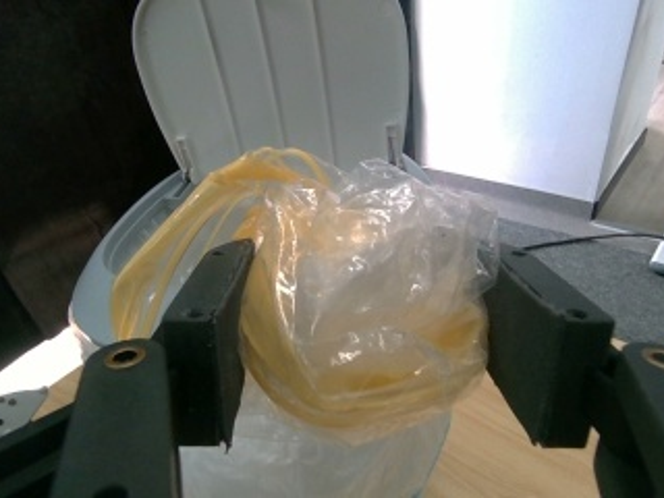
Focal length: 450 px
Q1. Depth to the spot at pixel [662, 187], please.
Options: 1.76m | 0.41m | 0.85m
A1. 1.76m

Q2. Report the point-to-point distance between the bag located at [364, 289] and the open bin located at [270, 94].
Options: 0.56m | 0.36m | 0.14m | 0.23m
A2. 0.23m

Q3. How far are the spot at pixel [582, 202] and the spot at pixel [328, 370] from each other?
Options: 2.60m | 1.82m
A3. 1.82m

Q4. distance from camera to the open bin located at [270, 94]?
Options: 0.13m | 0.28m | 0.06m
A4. 0.28m

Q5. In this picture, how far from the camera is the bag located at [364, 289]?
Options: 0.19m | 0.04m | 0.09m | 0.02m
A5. 0.09m

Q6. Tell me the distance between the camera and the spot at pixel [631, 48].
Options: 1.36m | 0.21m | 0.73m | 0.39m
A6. 1.36m

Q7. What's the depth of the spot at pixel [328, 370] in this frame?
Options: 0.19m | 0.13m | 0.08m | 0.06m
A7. 0.08m

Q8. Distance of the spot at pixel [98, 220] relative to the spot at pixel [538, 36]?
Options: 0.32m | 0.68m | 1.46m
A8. 1.46m

